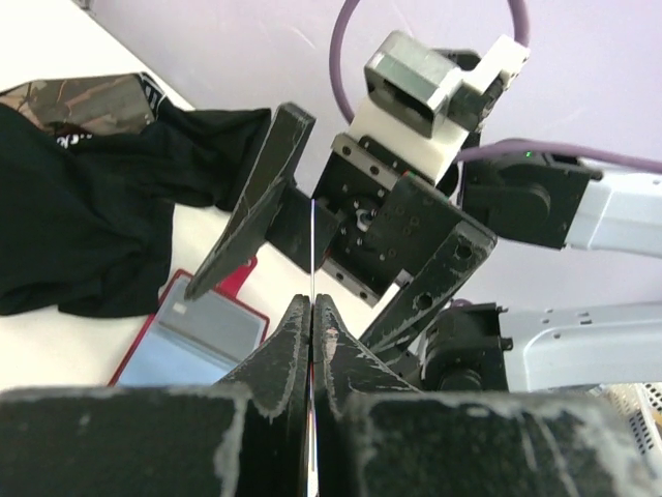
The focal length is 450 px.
Prompt: Work out how far pixel 444,217 is from the black cloth located at 70,228. Use cm.
Response: About 29.2 cm.

Prompt: Give the depth of pixel 444,217 relative to the camera. Use cm.
Response: Approximately 23.6 cm.

Prompt: Given 12 cm, is pixel 396,246 nearer the camera than that? (Y/N)
Response: N

Prompt: Determine whether pixel 257,300 or the black cloth located at 70,228 is closer to the camera.
Response: the black cloth located at 70,228

Prompt: How far does the camera sit from pixel 625,122? Use cm.
Response: Roughly 55.0 cm.

Prompt: How far away from the viewer does pixel 349,162 sit? Use cm.
Response: Depth: 26.2 cm.

Prompt: Camera-to-pixel 645,319 range? Use cm.
Response: 34.7 cm from the camera.

